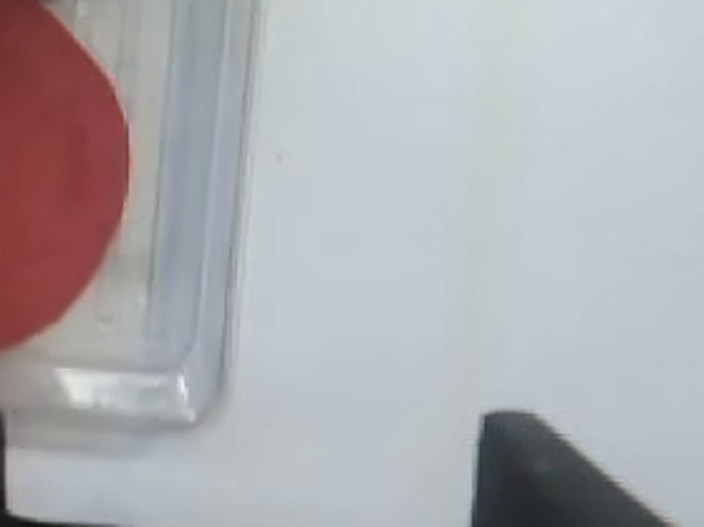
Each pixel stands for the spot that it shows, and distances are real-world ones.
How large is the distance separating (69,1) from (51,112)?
2.9cm

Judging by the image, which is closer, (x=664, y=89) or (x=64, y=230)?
(x=64, y=230)

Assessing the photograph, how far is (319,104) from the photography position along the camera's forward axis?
275mm

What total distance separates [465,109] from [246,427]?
8.7 cm

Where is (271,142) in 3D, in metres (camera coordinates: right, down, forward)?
(-0.018, -0.027, 0.275)

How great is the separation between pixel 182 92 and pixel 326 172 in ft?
0.121

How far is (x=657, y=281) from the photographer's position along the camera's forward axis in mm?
285

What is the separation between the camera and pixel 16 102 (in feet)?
0.802

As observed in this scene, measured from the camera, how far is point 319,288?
0.278 meters

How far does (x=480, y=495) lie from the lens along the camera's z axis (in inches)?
4.59

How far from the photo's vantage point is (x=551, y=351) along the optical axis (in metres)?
0.284

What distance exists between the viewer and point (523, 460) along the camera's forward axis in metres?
0.106

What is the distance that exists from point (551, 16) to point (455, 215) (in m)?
0.049

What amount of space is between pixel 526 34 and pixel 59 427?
0.137 m

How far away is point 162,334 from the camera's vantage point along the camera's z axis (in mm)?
273

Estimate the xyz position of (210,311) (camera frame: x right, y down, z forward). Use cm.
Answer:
(-3.2, 1.1, 27.5)

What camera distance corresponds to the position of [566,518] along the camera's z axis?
96 millimetres

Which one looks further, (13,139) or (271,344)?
(271,344)

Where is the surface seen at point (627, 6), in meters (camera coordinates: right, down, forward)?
(0.061, -0.057, 0.281)

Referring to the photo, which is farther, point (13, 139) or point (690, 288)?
point (690, 288)

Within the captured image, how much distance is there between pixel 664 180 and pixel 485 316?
50mm
